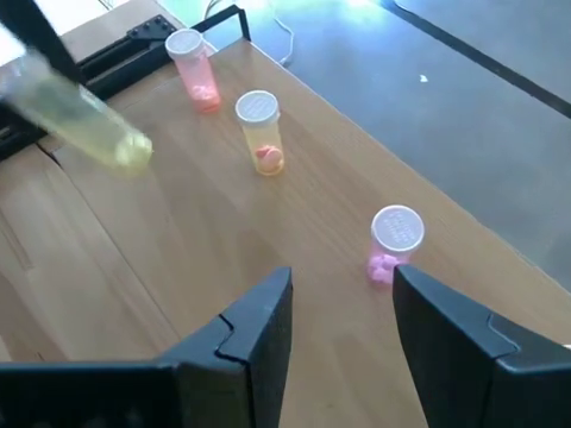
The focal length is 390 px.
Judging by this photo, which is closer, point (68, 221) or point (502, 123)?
point (68, 221)

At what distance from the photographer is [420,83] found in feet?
5.241

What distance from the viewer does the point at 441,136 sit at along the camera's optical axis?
4.764ft

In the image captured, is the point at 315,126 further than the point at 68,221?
No

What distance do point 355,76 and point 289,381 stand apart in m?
1.612

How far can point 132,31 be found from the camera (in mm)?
603

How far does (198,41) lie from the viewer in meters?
0.283

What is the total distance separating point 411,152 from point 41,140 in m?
1.204

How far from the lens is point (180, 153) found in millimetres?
311

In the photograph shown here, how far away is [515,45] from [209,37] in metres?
1.791

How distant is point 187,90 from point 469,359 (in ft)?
0.988

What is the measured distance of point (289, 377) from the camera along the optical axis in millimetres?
224

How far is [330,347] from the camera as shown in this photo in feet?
0.750

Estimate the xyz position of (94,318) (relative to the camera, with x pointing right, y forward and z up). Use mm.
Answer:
(-196, 411, -107)

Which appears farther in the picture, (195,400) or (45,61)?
(45,61)

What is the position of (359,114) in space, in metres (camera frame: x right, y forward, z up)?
(0.302, 1.542, 0.400)

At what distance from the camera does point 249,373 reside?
0.189 feet

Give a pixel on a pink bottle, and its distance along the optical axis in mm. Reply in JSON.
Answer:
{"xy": [194, 69], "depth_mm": 296}
